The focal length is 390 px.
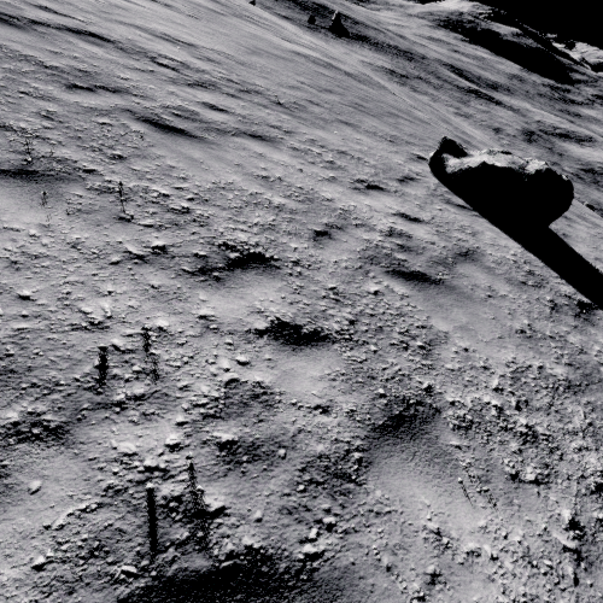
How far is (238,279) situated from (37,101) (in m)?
3.73

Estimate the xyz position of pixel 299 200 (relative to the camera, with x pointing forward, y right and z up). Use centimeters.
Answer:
(556, -2, 140)

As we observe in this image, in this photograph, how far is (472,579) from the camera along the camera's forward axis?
87.3 inches

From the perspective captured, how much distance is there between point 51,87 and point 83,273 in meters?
3.96

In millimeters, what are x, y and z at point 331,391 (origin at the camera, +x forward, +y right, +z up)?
(3004, 234, -716)

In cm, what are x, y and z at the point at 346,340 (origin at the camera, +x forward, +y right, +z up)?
(355, 42, -37)

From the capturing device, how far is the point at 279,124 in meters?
8.13

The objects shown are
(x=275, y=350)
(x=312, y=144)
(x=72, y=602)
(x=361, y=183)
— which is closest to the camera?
(x=72, y=602)

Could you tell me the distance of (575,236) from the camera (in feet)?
32.6

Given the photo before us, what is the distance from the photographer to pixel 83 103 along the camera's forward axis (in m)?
5.45

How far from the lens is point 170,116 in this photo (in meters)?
6.24

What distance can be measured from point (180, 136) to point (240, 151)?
91 centimetres

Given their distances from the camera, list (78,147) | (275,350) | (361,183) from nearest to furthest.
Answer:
1. (275,350)
2. (78,147)
3. (361,183)

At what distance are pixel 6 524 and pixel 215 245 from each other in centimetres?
279

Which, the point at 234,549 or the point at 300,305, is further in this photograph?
the point at 300,305

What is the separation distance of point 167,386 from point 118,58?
7.50m

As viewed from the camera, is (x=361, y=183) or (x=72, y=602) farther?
(x=361, y=183)

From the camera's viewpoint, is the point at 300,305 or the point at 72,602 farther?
the point at 300,305

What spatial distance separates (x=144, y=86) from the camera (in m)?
6.88

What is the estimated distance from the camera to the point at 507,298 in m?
5.55

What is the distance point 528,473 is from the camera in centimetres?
307

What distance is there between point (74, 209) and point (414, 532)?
151 inches

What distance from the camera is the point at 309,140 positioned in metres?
8.09
